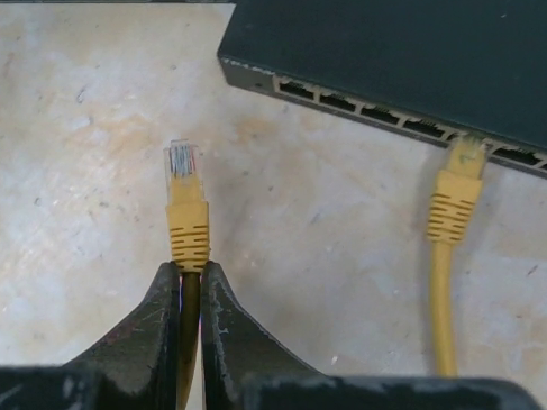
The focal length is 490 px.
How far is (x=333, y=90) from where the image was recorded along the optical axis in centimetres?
16.0

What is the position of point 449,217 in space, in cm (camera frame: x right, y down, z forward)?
(5.4, 0.4, 16.1)

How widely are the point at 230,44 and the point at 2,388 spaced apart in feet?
0.49

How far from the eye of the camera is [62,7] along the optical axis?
0.20m

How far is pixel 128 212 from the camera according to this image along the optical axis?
181mm

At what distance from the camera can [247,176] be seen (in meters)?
0.18

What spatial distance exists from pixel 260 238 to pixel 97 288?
6.5 centimetres

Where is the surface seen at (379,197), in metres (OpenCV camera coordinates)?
(0.036, -0.003, 0.176)

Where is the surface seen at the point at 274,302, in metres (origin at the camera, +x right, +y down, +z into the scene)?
(0.000, 0.034, 0.173)

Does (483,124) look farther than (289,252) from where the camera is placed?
No

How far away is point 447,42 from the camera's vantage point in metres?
0.16

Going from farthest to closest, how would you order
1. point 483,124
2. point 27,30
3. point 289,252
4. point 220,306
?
point 27,30
point 289,252
point 483,124
point 220,306

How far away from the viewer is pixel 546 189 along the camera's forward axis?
17.4 centimetres

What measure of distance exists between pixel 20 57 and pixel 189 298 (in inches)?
5.61

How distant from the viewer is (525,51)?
0.16 m

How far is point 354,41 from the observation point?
0.16 m

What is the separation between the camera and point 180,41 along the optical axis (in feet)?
0.63

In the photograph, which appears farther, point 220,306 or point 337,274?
point 337,274

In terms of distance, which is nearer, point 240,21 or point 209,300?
point 209,300

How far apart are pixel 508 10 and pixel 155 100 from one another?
4.85 inches

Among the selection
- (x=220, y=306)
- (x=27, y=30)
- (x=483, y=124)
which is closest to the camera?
(x=220, y=306)

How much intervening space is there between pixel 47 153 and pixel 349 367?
0.463ft

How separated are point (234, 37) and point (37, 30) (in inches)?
3.79
